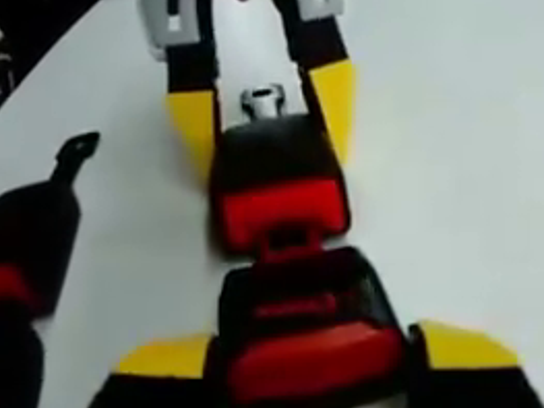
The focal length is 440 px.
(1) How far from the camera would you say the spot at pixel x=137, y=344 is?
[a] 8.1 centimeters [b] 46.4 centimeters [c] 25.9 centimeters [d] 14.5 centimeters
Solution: [d] 14.5 centimeters
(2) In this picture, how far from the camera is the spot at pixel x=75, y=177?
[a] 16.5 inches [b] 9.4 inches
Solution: [b] 9.4 inches
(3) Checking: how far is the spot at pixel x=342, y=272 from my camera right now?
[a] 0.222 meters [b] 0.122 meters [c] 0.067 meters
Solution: [b] 0.122 meters
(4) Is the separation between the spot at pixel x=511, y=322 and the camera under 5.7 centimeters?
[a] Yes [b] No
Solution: [b] No
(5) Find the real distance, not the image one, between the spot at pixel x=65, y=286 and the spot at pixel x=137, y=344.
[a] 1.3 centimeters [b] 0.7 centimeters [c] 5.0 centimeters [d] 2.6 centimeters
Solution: [c] 5.0 centimeters
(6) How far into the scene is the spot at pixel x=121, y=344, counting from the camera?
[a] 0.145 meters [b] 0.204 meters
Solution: [a] 0.145 meters
